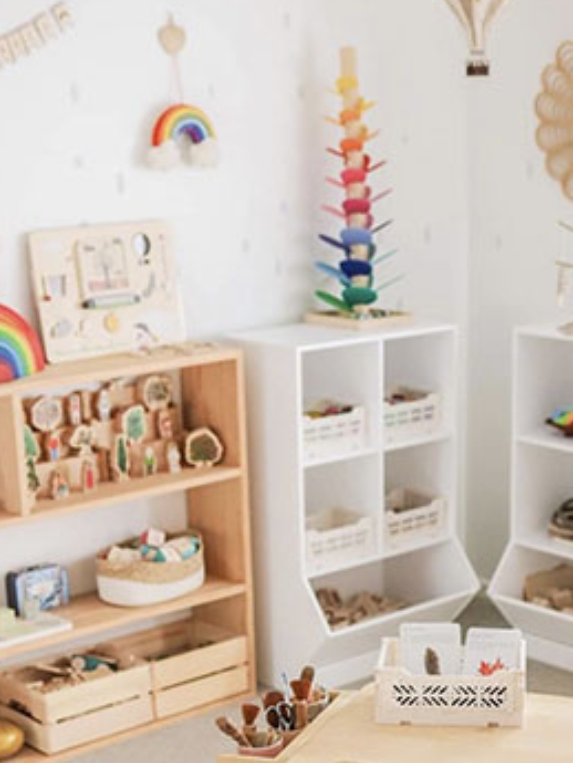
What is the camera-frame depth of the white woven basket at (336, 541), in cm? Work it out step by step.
Edge pixels: (304, 541), (375, 541)
Physical size across the view ≈ 24.7 cm
Size in pixels = 375 - 304 = 71 px
Focal length ≈ 1510 px
Distance from the camera = focal length · physical size / size in pixels = 1510 · 24.7 / 71 = 525.3 cm
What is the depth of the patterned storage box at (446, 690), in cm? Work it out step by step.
Edge pixels: (375, 677), (525, 679)
Physical size across the view ≈ 33.3 cm
Size in pixels = √((525 - 375)² + (679 - 677)²) = 150 px
Distance from the camera = focal length · physical size / size in pixels = 1510 · 33.3 / 150 = 335.2 cm
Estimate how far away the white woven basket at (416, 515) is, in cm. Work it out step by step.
Edge pixels: (383, 519), (448, 519)
Physical size across the view ≈ 23.6 cm
Size in pixels = 448 - 383 = 65 px
Distance from the camera = focal length · physical size / size in pixels = 1510 · 23.6 / 65 = 548.2 cm
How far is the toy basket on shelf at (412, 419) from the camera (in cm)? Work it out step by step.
Edge pixels: (382, 416), (441, 416)
Physical size across the view ≈ 20.9 cm
Size in pixels = 441 - 382 = 59 px
Distance from the camera = focal length · physical size / size in pixels = 1510 · 20.9 / 59 = 534.9 cm
